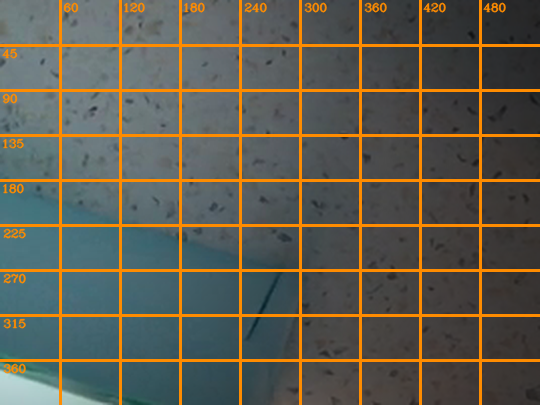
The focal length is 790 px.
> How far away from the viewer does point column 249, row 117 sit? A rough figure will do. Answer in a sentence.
Measured from the camera, point column 249, row 117 is 9 inches away.
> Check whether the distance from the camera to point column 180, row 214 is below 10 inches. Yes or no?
Yes.
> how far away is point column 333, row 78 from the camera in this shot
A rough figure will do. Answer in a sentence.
From the lens, point column 333, row 78 is about 9 inches away.
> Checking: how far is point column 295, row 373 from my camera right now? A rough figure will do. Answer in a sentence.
The z-distance from the camera to point column 295, row 373 is 9 inches.
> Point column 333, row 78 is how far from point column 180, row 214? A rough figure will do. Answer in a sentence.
The 3D distance between point column 180, row 214 and point column 333, row 78 comes to 2 inches.
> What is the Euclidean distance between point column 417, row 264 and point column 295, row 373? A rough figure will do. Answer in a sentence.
The direct distance between point column 417, row 264 and point column 295, row 373 works out to 2 inches.
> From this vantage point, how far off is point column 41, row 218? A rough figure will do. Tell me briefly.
Point column 41, row 218 sits 8 inches from the camera.
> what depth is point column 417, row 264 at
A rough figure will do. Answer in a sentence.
The camera is separated from point column 417, row 264 by 9 inches.
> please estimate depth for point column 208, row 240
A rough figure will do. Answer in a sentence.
Along the camera's viewing axis, point column 208, row 240 is 9 inches out.
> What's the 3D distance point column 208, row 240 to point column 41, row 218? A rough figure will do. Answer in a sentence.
The direct distance between point column 208, row 240 and point column 41, row 218 works out to 2 inches.
